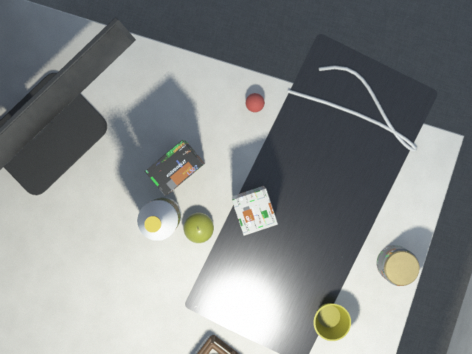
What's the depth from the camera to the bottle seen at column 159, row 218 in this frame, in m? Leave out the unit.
2.07
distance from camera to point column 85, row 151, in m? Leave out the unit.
2.34
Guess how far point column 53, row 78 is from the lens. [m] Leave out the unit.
1.90
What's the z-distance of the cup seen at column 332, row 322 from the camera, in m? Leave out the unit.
2.35
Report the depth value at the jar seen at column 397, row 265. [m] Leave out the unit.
2.24
